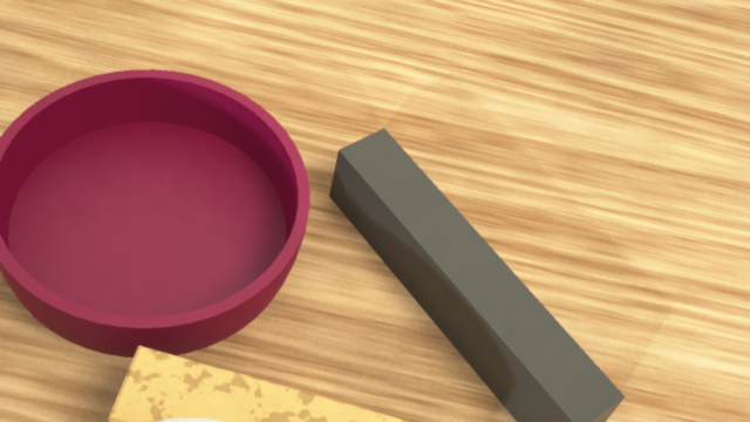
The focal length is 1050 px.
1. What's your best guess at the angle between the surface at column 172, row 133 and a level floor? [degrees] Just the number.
0
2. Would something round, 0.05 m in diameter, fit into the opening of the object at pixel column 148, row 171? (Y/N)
Y
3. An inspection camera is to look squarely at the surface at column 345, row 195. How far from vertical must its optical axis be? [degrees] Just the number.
90
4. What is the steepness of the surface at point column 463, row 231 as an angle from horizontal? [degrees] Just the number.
0
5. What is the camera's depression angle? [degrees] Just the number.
53
